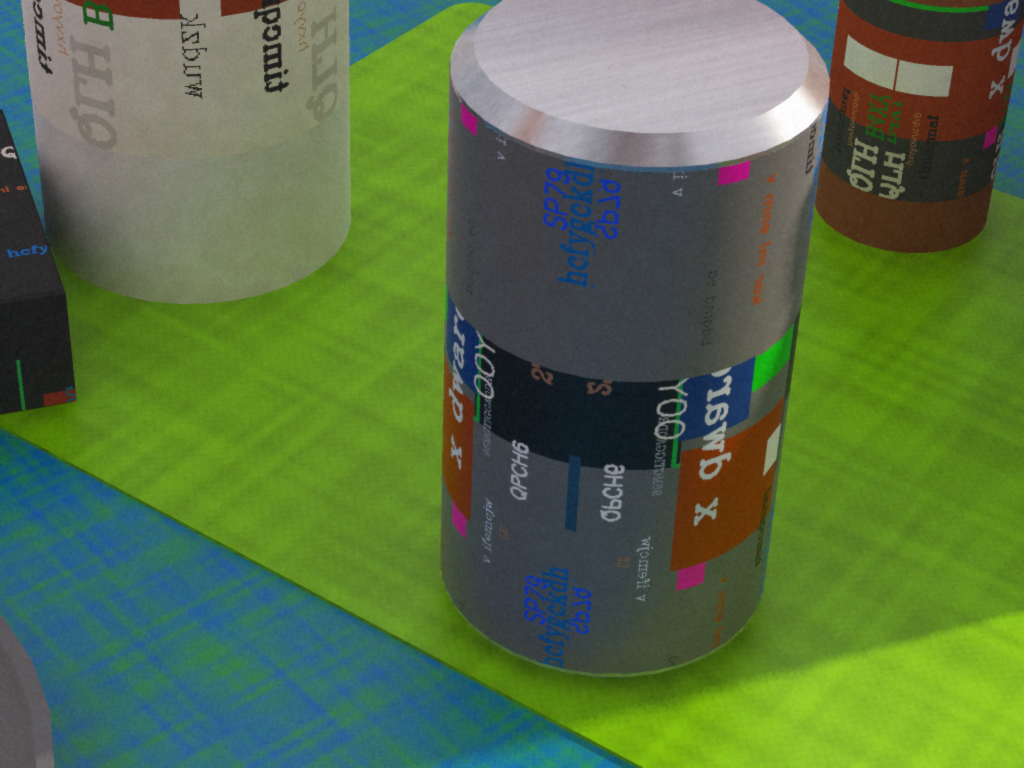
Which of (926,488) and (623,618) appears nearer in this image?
(623,618)

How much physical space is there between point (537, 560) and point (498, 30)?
0.323 feet

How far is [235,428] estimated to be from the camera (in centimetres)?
50.0

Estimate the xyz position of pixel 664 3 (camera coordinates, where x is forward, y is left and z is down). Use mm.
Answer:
(405, -27, -68)

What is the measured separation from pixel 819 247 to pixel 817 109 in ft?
0.61

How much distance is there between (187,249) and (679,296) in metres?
0.18

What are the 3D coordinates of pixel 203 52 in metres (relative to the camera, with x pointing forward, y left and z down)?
(0.499, 0.068, -0.073)

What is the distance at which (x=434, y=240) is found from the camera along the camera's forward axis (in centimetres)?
56.4

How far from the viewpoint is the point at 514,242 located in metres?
0.39

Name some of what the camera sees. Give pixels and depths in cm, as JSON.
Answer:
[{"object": "can", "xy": [621, 321], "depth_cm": 38.6}]

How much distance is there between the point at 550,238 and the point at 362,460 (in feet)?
0.41

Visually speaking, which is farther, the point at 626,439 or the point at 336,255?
the point at 336,255

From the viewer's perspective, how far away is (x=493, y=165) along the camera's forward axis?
381 mm

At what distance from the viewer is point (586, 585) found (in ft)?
1.38

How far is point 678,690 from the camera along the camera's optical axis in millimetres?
439

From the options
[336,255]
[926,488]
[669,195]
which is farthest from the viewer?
[336,255]

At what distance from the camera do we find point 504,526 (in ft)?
1.39

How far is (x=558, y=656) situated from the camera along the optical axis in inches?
17.08
